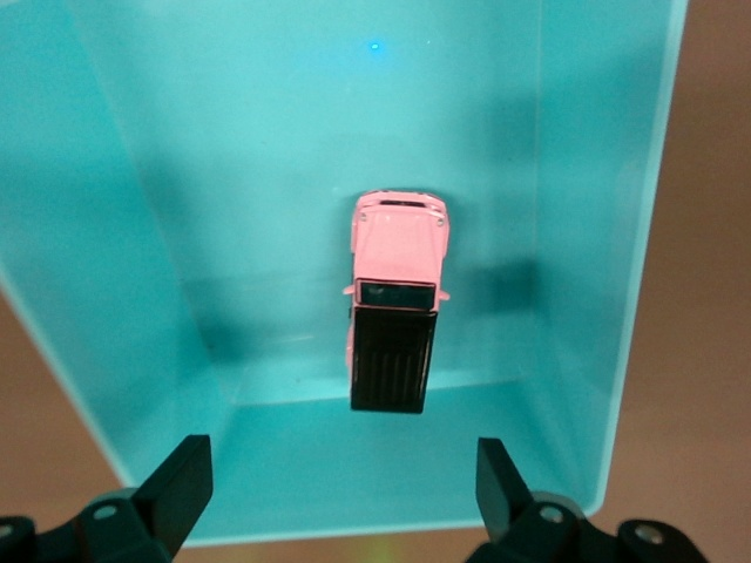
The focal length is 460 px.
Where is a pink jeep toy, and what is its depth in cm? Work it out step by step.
Position in the image: (397, 298)
Opposite edges: (387, 410), (404, 193)
Size in the image = √((404 - 387)² + (410 - 193)²) = 218 px
Physical size ≈ 12.3 cm
Distance = focal length · physical size / size in the image = 460 · 12.3 / 218 = 26.0 cm
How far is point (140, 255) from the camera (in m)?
0.248
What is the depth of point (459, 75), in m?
0.226
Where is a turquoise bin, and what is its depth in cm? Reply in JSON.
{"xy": [586, 353], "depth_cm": 21.5}
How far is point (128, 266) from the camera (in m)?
0.237
